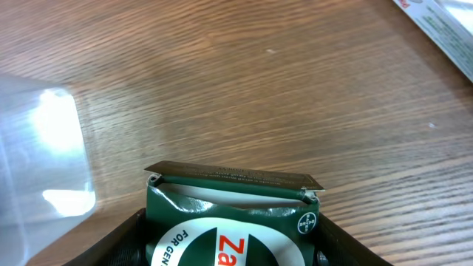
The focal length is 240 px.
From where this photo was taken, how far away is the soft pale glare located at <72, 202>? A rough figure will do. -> about 203 mm
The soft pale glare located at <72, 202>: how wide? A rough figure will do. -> about 23 mm
